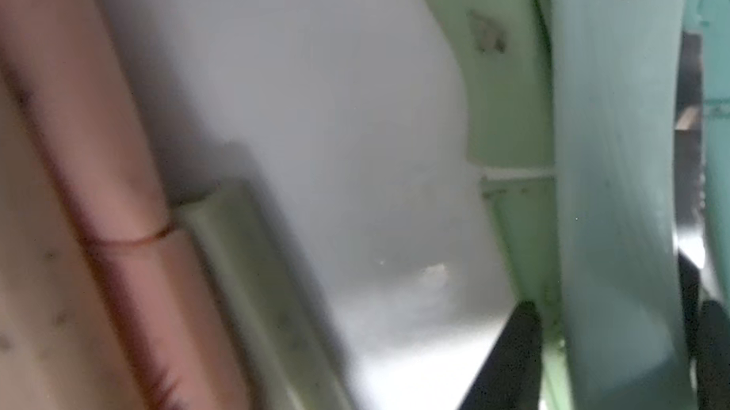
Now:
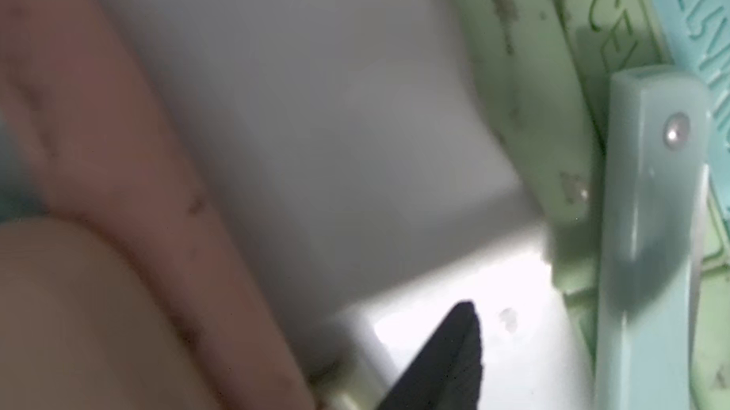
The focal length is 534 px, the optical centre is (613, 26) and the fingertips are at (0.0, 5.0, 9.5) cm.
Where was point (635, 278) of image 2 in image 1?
[578, 156]
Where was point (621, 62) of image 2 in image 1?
out of view
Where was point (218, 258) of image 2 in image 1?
[63, 15]
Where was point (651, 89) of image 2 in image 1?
out of view
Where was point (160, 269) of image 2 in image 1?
[0, 12]
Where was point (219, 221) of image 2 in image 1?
out of view
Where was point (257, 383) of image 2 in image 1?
[99, 167]
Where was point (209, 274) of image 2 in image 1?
[52, 31]
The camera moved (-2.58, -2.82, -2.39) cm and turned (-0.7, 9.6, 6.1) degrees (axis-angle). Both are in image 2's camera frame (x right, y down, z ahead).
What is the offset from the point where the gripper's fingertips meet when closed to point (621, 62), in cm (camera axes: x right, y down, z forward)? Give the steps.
Same point in image 1: out of view, so can't triangulate
Depth ≈ 10.4 cm
Right of the camera = (x − centre x) × depth ÷ focal length = (621 − 613) × 10.4 ÷ 534 = 0.2 cm
Down from the camera = (y − centre y) × depth ÷ focal length = (62 − 26) × 10.4 ÷ 534 = 0.7 cm
Offset = (right, down, depth) − fingertips = (0.2, 0.7, 10.4) − (0.0, 5.0, 9.5) = (0.2, -4.3, 0.9) cm
Is that point where the fingertips would close? no
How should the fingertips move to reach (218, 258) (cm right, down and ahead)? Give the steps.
Same point in image 1: (63, 15)
Lens distortion: small
Without the rotation = (63, 15) rotated by (0.7, -9.6, -6.1) degrees = (-160, 83)
Shift in x = -160 − 218 = -378 px
Pixels from centre = -160 − 613 = -773 px
Depth = (focal length × move right − pixels from centre × move ahead) ÷ shift = (534 × (-2.58) − (-773) × (-2.39)) ÷ (-378) = (-1377.72 − 1847.47) ÷ (-378) = -3225.19 ÷ (-378) = 8.5 cm
Right of the camera ≈ -6.4 cm
Down from the camera ≈ 3.5 cm
Offset = (right, down, depth) − fingertips = (-6.4, 3.5, 8.5) − (0.0, 5.0, 9.5) = (-6.4, -1.5, -1.0) cm
Is that point where the fingertips would close? no
